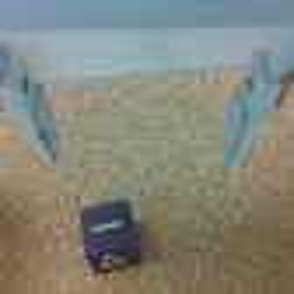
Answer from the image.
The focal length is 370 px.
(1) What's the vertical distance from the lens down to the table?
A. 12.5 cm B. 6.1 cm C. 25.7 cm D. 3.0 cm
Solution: C
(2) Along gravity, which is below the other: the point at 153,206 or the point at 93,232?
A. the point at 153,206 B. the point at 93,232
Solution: A
